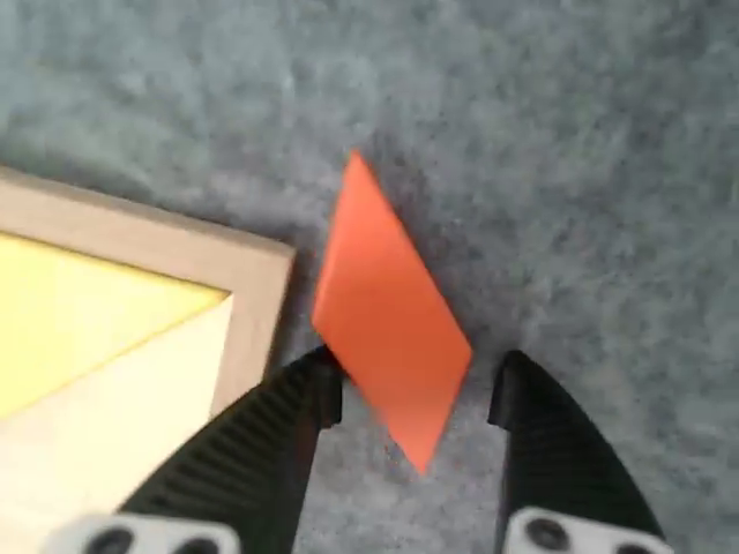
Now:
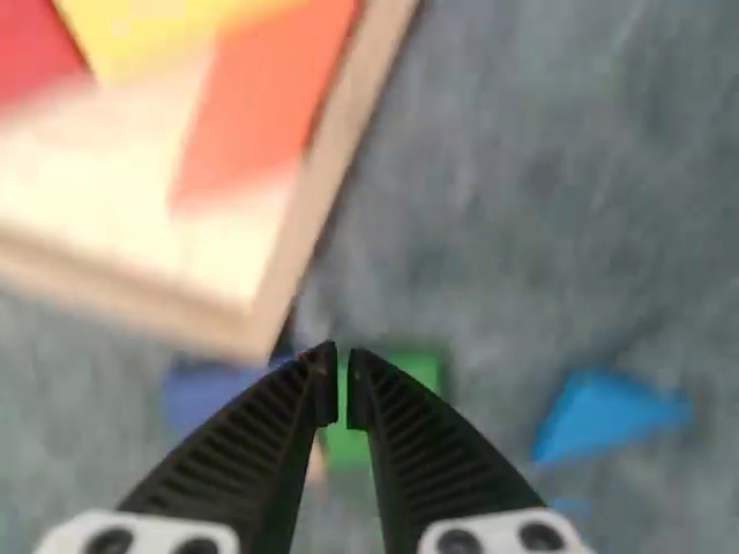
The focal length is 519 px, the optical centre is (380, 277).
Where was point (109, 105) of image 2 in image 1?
out of view
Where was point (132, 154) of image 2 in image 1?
[27, 490]
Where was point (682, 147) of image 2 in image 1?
[608, 415]
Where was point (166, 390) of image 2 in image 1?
out of view
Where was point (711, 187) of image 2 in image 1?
[648, 449]
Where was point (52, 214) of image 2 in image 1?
out of view
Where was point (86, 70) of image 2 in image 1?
out of view
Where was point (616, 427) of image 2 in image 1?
out of view
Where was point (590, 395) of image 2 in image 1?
out of view
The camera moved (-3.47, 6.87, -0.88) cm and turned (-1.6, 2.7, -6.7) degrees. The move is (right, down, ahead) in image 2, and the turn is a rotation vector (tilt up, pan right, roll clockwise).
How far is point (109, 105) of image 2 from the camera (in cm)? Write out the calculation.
Match in image 1: out of view, so can't triangulate
Depth: about 12.8 cm
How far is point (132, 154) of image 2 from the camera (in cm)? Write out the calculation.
Match in image 1: (27, 490)
Lens distortion: small
Corrected for the turn = (27, 490) rotated by (1.6, -2.7, 6.7) degrees = (-29, 435)
Shift in y = 435 - 154 = 281 px
Pixels from centre = 435 - 277 = 158 px
Depth = (focal length * move down - pixels from centre * move ahead) / shift = (519 * 6.87 - 158 * (-0.88)) / 281 = (3565.53 - (-139.04)) / 281 = 3704.57 / 281 = 13.2 cm
